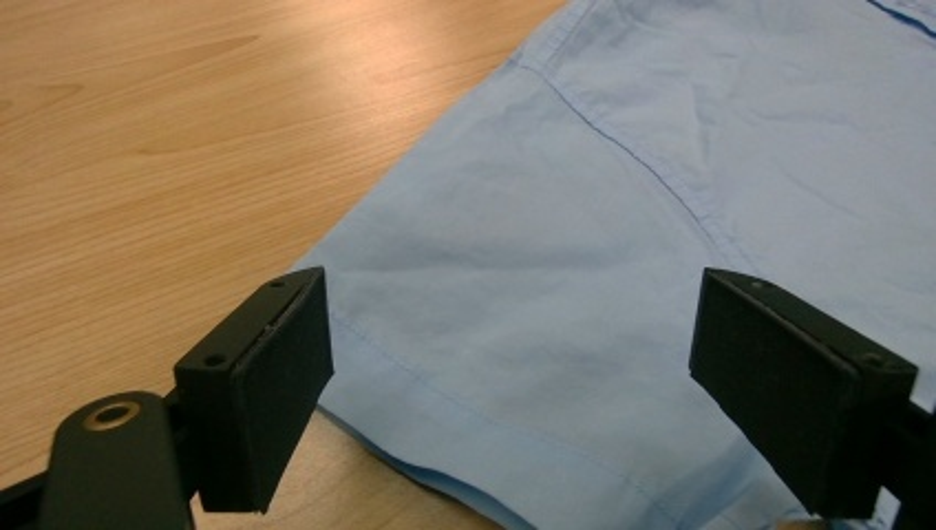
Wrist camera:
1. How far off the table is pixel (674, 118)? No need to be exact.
approximately 0 millimetres
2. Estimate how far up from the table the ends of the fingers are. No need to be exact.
approximately 25 millimetres
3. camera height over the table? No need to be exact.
approximately 126 millimetres
